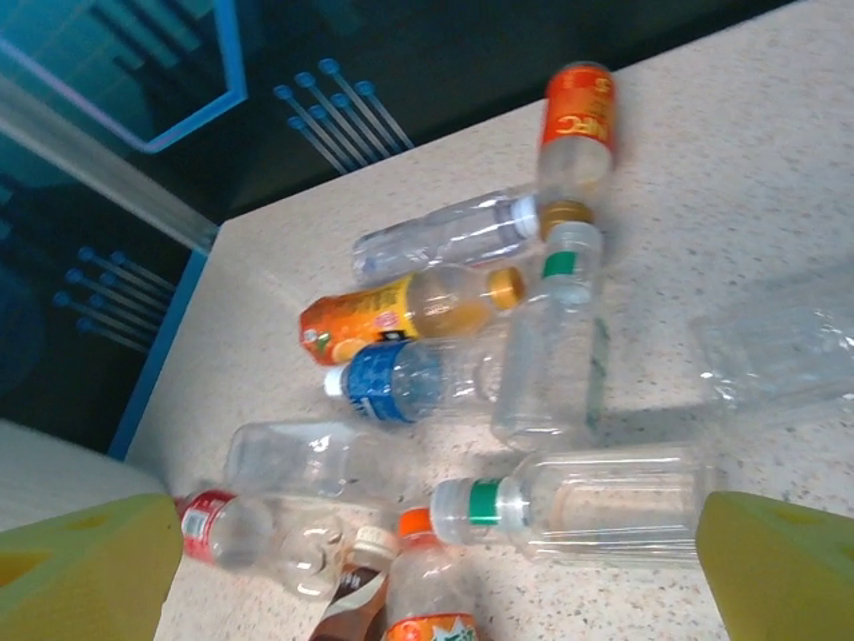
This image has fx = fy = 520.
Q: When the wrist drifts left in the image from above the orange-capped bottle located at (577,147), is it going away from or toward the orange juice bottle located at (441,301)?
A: toward
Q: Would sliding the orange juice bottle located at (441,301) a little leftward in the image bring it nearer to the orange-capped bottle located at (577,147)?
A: no
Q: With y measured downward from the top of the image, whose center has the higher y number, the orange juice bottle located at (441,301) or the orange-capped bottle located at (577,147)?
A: the orange juice bottle
